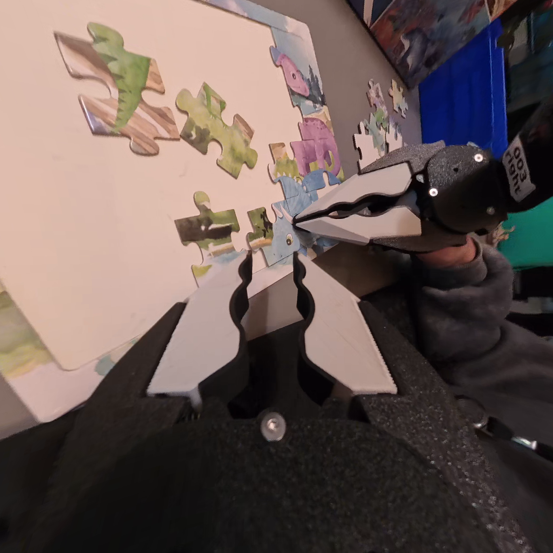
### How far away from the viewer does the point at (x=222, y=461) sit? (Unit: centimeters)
Roughly 4.6 centimeters.

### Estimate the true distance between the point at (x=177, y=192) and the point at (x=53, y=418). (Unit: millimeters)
Roughly 134 millimeters.

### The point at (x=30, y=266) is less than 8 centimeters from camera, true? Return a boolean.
False

